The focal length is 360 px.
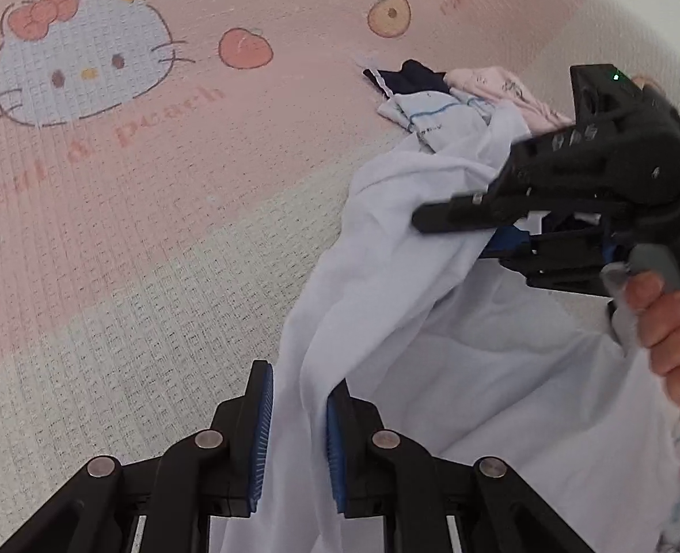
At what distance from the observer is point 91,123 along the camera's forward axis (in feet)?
0.771

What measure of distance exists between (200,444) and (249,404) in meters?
0.020

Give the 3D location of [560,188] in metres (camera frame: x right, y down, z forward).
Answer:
(0.084, -0.032, 0.111)

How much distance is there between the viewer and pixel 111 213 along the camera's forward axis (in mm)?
198

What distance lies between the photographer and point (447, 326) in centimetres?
20.0

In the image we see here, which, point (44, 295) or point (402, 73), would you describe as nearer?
point (44, 295)

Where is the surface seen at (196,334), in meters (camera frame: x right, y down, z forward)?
(-0.074, 0.031, 0.172)

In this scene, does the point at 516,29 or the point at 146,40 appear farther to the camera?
the point at 516,29

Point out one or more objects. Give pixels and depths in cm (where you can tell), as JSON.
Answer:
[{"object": "white garment", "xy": [357, 299]}, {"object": "pink blanket", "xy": [80, 207], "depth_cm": 19.5}]

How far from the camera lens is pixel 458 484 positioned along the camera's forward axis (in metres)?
0.069

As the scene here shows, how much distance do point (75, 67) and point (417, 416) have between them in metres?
0.398

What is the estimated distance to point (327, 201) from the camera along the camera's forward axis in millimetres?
238

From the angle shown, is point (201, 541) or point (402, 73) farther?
point (402, 73)

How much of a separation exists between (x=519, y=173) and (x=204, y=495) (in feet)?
0.467

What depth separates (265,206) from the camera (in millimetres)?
226

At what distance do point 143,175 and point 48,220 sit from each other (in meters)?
0.079

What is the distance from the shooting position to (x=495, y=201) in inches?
5.14

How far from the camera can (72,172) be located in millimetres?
207
